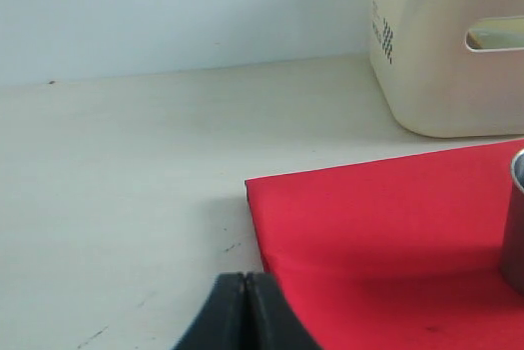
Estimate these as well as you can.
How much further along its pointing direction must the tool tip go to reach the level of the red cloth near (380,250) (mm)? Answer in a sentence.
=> The fingertips would draw level with the red cloth near (380,250) after a forward move of 206 mm.
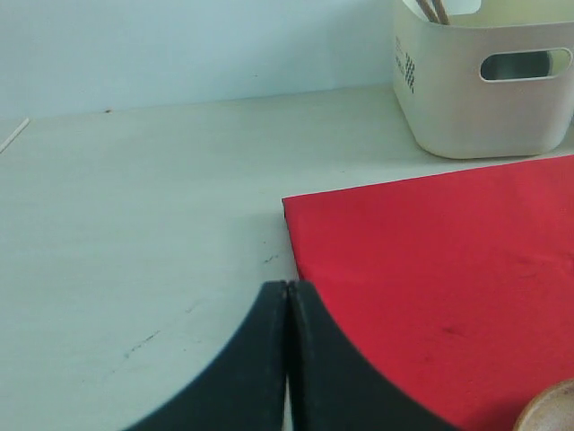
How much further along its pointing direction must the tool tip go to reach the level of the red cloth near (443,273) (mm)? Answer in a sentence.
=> The fingertips would draw level with the red cloth near (443,273) after a forward move of 192 mm.
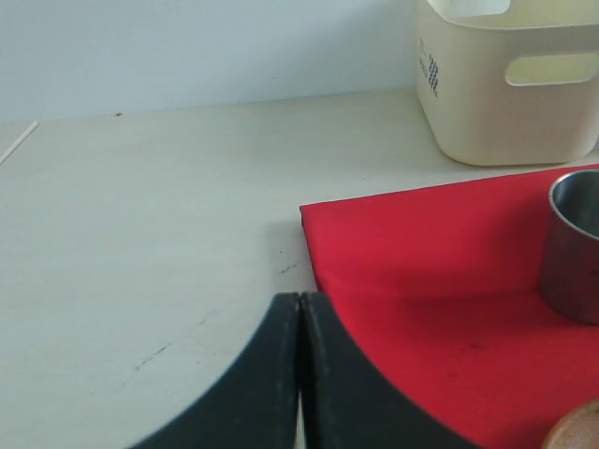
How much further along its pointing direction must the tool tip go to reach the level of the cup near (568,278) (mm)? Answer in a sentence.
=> The fingertips would draw level with the cup near (568,278) after a forward move of 159 mm.
